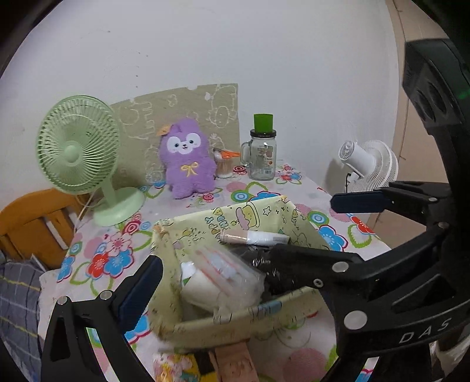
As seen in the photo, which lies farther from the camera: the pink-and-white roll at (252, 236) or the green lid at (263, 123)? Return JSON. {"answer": "green lid"}
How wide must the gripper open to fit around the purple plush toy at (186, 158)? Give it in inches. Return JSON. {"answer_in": 5.0}
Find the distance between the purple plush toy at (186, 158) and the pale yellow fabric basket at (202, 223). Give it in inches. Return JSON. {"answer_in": 9.9}
